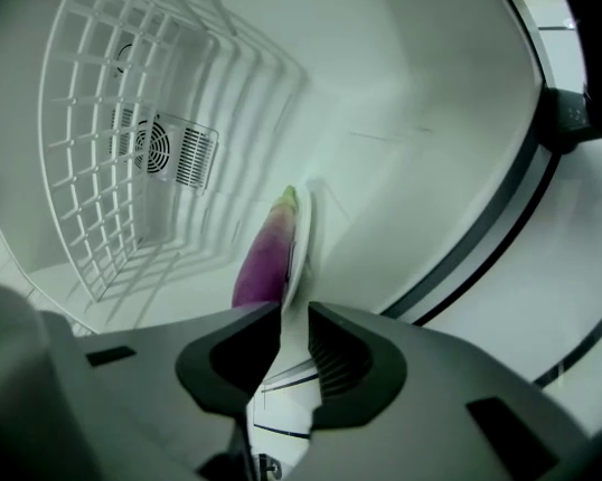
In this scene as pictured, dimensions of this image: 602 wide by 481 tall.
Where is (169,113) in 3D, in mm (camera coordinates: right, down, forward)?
(-187, -175, 161)

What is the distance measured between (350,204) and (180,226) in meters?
0.307

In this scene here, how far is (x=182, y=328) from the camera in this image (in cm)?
6.2

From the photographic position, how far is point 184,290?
24.7cm

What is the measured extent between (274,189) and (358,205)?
0.165m

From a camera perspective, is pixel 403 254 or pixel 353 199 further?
pixel 353 199

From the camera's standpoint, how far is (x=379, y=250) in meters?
0.096

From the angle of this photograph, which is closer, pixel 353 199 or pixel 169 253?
pixel 353 199

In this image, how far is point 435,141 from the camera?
0.069 metres

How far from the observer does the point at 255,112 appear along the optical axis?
0.604 ft

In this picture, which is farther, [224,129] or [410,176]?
[224,129]

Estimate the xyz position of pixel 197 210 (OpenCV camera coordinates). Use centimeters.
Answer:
(-18.2, -4.9, 26.5)

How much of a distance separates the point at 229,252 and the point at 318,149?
25.1 cm

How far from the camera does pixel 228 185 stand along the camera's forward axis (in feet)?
0.801

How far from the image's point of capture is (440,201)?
6.6 cm

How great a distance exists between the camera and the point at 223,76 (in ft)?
0.485

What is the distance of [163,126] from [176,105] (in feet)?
0.116
